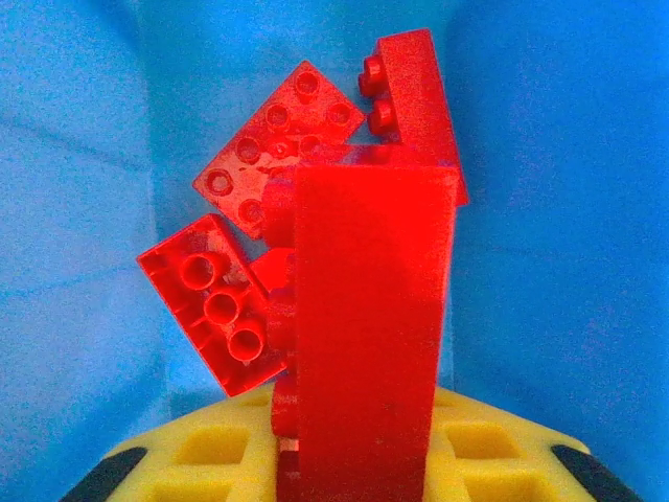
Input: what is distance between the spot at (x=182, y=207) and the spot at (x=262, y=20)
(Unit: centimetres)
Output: Best guess: 8.4 cm.
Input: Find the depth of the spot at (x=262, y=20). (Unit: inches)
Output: Around 6.6 in.
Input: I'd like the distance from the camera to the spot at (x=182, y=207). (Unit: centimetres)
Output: 17.0 cm, roughly.
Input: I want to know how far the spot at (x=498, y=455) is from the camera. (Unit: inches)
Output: 2.7 in.
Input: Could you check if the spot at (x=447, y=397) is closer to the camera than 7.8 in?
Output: Yes
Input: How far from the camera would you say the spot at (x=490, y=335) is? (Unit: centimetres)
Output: The spot at (x=490, y=335) sits about 14.8 cm away.
